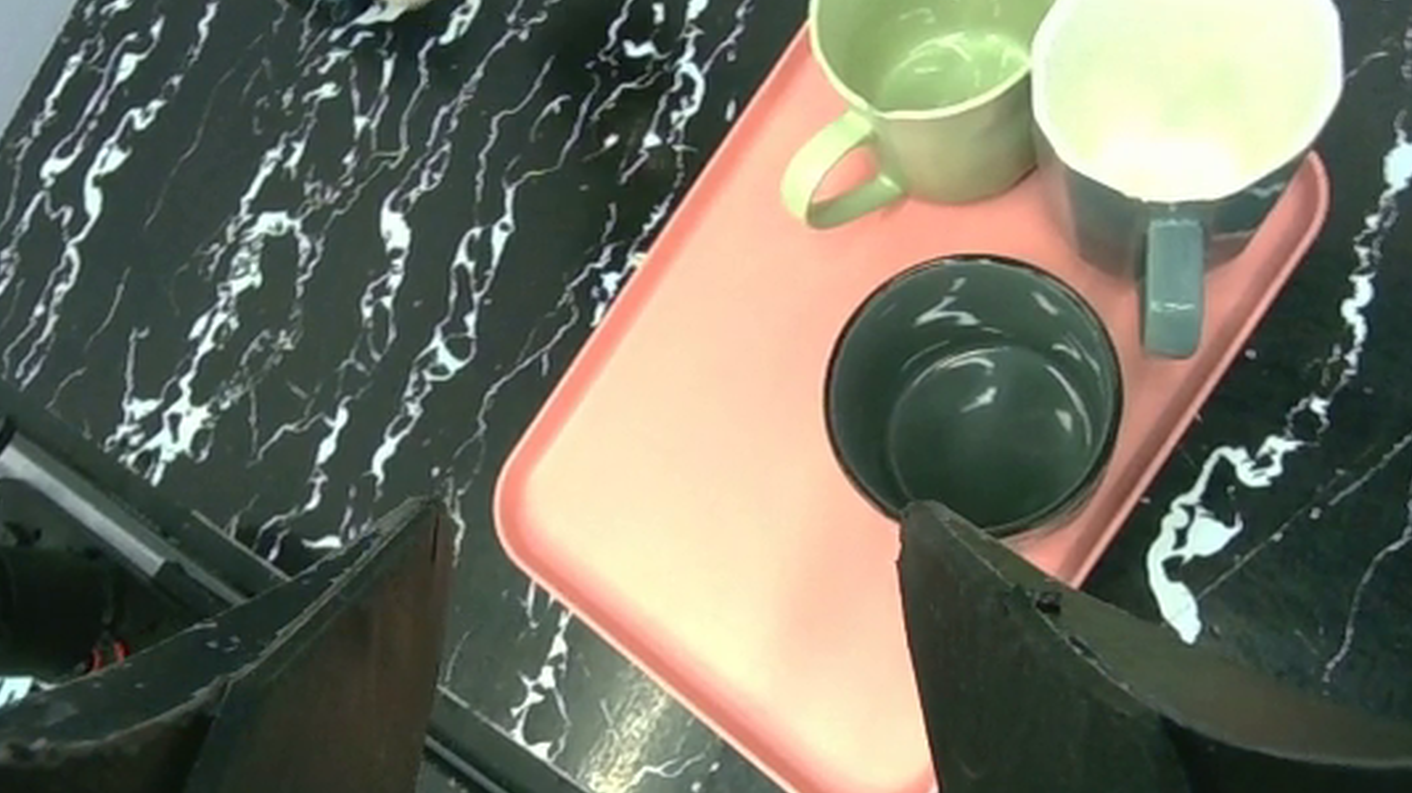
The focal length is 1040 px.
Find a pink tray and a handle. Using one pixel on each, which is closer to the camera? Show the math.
Pink tray: pixel (678, 498), depth ~ 43.4 cm
Handle: pixel (1170, 307), depth ~ 29.0 cm
Comparison: 29.0 < 43.4
Closer to the camera: handle
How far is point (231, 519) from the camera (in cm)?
51.7
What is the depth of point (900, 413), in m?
0.375
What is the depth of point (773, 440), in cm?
42.6
